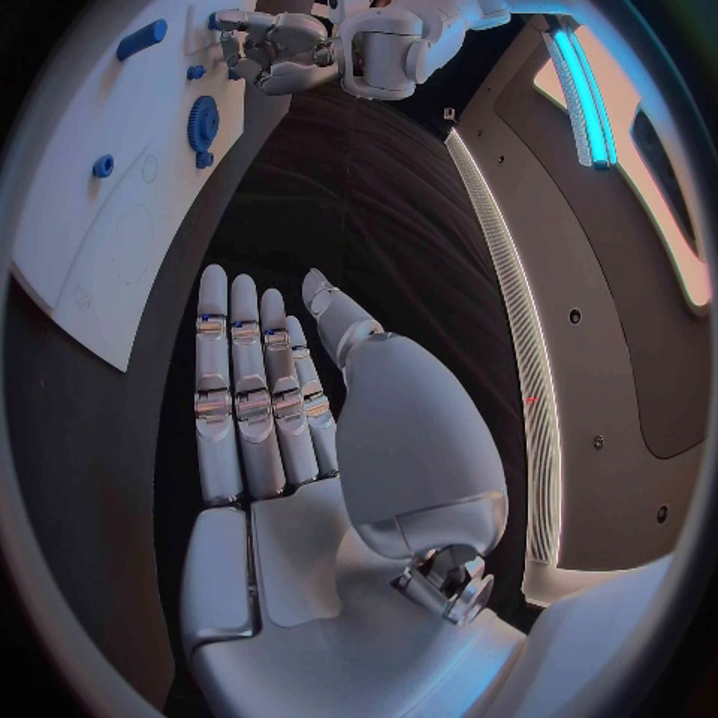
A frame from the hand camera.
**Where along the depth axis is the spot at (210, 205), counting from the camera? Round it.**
Roughly 10 inches from the viewpoint.

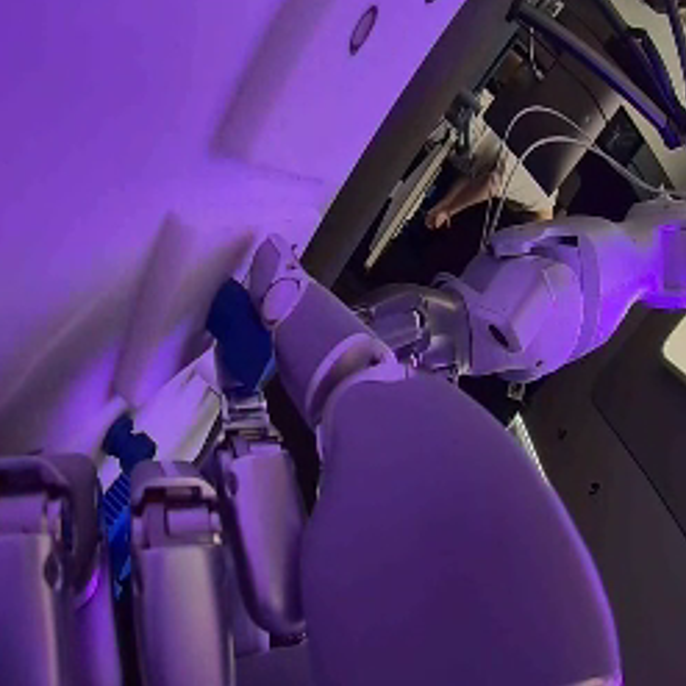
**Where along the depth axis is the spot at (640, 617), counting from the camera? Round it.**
Roughly 47 inches from the viewpoint.

